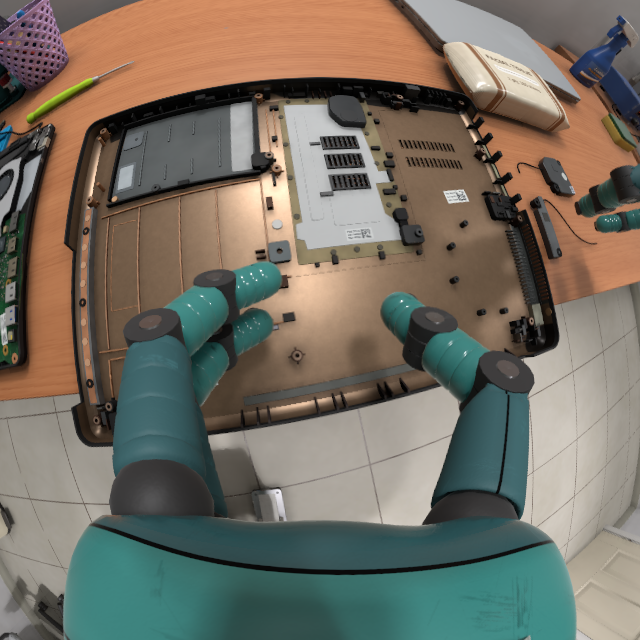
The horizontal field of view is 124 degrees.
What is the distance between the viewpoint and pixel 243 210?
0.582 ft

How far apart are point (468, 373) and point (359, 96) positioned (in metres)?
0.237

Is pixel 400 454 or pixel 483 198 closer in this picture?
pixel 483 198

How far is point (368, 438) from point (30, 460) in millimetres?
1392

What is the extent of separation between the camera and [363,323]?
0.583 ft

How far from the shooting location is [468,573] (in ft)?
0.076

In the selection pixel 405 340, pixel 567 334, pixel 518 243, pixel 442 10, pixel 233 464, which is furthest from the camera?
pixel 567 334

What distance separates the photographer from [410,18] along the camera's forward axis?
0.813 ft

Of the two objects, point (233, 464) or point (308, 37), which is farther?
point (233, 464)

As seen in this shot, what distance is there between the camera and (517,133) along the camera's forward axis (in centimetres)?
23.4

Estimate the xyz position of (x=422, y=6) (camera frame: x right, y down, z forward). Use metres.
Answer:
(0.146, -0.448, 0.232)

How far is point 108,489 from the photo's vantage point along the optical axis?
75.8 cm

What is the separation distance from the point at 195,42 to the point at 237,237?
0.263 meters

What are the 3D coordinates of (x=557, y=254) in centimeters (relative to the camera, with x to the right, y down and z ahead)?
(21.8, -6.0, 20.6)

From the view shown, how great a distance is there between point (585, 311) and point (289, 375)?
68.00 inches

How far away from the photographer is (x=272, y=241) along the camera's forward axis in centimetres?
17.7

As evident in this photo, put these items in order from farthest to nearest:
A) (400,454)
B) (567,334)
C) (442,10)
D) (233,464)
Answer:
(567,334) → (400,454) → (233,464) → (442,10)

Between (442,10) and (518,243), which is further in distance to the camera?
(442,10)

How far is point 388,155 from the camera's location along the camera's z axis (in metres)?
0.194

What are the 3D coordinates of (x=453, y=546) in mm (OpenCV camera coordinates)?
(18, 30, 29)

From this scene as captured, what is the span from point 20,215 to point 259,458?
0.887 m

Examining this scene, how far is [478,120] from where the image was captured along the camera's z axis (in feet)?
0.667

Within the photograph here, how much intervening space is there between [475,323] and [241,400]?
0.163 metres
